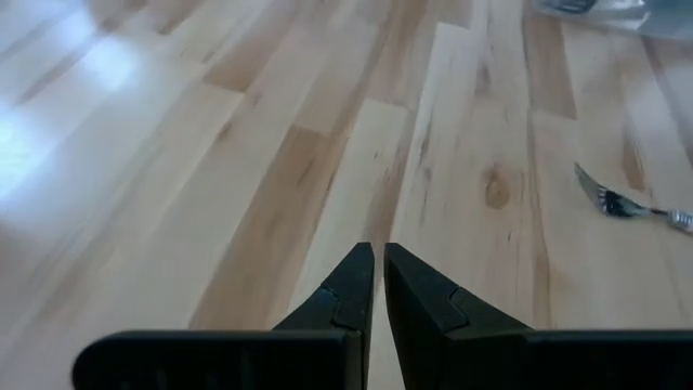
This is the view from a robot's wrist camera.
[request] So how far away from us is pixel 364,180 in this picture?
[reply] Depth: 233 mm.
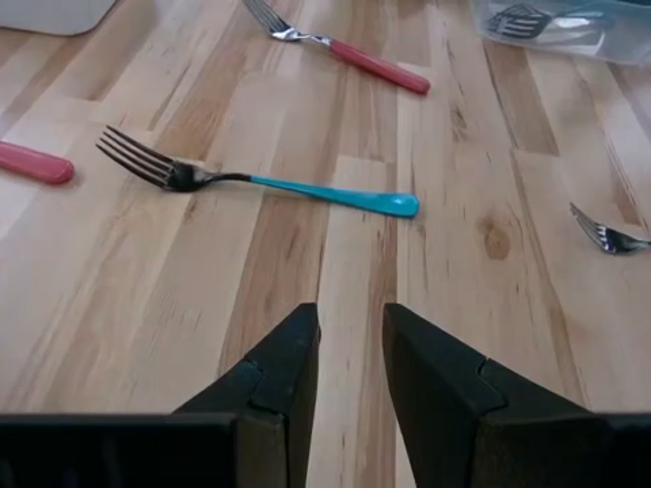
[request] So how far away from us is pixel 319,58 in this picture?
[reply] Depth: 392 mm.
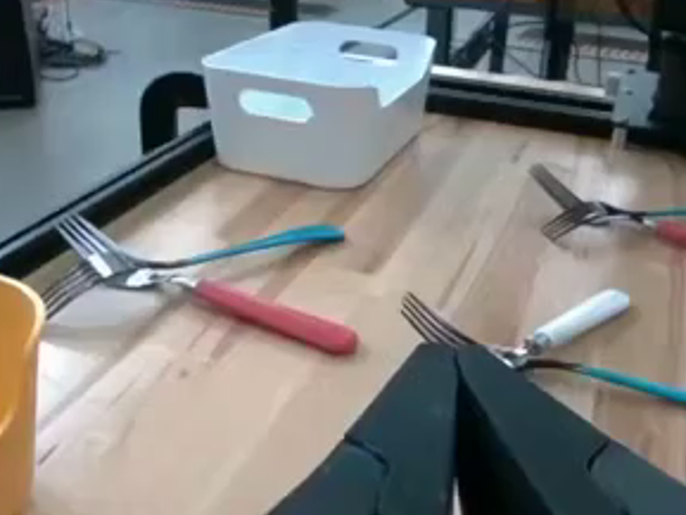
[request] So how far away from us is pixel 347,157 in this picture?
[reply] Depth: 553 mm.
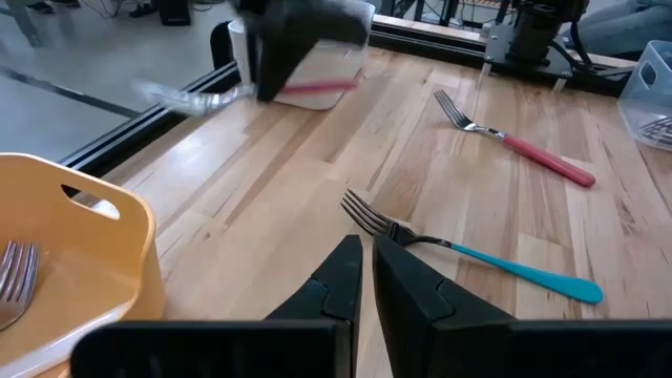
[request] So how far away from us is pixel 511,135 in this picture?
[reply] Depth: 381 mm.
